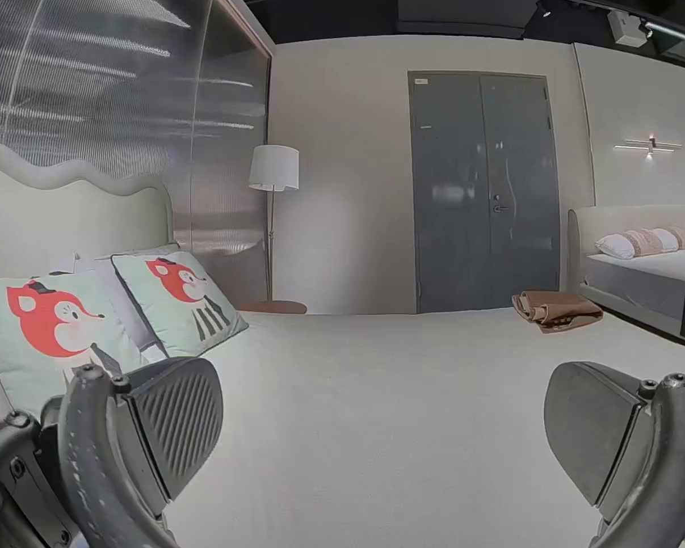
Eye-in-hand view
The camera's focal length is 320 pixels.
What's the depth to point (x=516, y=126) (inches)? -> 99.6
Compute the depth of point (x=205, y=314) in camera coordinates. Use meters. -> 1.061
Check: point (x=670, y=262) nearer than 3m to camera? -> yes
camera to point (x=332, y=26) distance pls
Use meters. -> 2.629
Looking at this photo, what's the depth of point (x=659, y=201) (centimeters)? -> 232.7
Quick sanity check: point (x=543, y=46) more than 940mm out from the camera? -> yes
